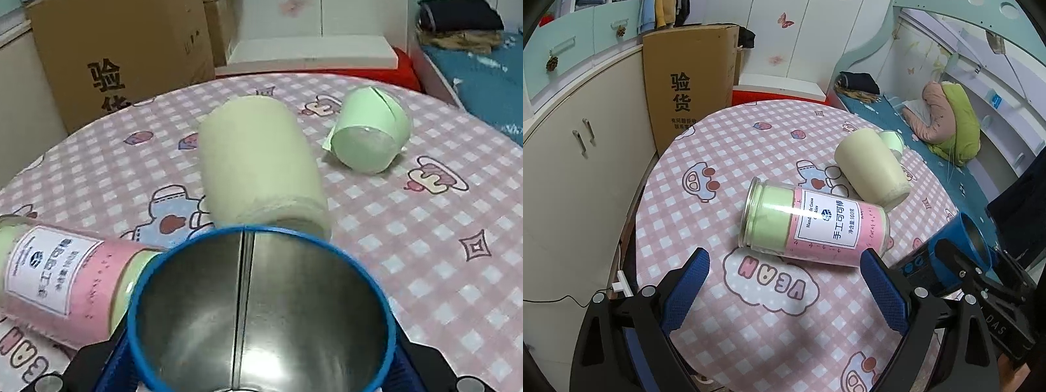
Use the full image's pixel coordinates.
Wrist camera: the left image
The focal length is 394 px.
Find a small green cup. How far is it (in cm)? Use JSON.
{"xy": [368, 137], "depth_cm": 28.3}
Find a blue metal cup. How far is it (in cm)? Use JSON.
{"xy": [257, 369], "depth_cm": 14.5}
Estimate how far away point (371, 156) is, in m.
0.29
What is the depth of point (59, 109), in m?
1.12
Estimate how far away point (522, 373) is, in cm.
16.5
